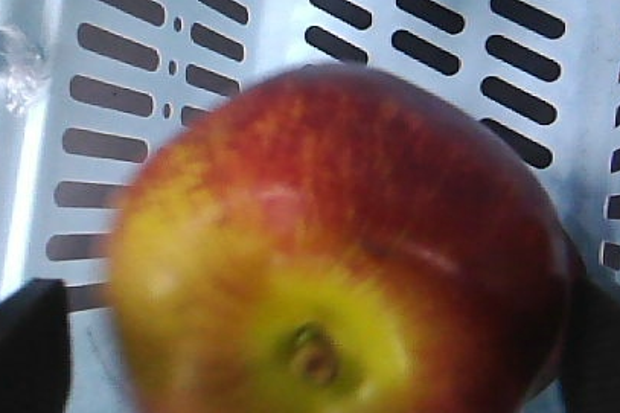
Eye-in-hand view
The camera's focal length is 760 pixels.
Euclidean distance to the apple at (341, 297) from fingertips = 15 millimeters.
